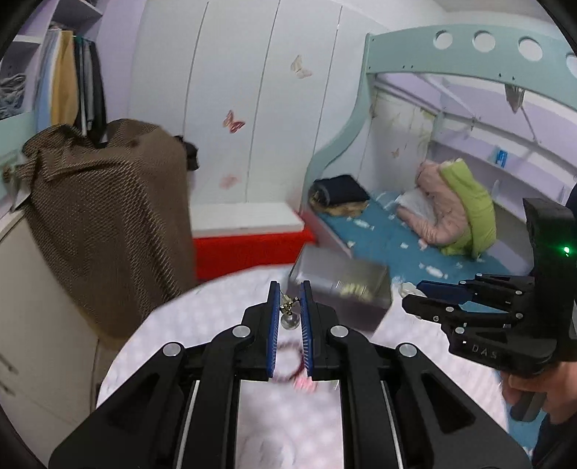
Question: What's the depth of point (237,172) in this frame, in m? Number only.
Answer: 1.279

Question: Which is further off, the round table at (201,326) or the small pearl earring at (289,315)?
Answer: round table

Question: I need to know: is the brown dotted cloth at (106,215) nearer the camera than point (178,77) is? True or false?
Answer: true

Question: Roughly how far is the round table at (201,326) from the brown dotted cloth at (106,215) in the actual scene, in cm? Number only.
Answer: 42.2

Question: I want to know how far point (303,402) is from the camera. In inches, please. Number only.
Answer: 7.9

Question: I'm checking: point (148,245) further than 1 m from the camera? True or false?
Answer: false

